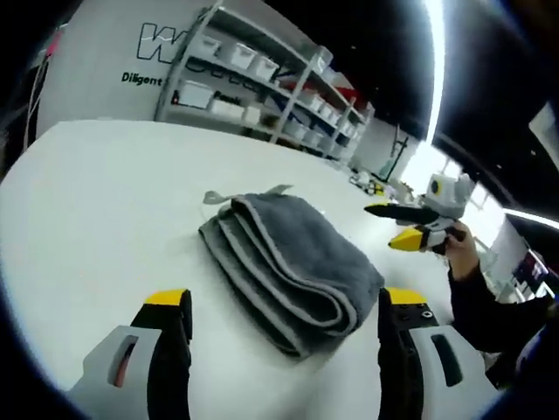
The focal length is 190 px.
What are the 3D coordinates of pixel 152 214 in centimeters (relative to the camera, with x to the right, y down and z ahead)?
(-16.7, 0.7, 19.6)

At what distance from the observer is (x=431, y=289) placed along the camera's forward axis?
1.154 ft

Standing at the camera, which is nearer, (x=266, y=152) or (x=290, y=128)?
(x=266, y=152)

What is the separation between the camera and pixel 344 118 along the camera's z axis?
3.385m

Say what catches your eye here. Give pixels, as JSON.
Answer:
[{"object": "white table", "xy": [96, 201]}]

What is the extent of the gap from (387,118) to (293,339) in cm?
667.7

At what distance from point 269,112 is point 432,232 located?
10.373ft

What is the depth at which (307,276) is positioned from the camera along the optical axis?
0.148m

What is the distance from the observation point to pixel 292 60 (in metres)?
2.028

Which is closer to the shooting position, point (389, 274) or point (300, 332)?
point (300, 332)

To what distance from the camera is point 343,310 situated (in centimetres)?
11.2

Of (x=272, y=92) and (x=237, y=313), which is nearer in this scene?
(x=237, y=313)

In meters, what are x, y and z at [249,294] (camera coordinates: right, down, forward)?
(-0.027, 0.069, 0.138)

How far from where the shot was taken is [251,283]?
0.145 meters

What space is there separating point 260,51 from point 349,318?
3.022 meters

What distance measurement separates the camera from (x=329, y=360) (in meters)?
0.134

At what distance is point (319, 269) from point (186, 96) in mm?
2173

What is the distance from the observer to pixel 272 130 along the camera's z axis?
2416 millimetres
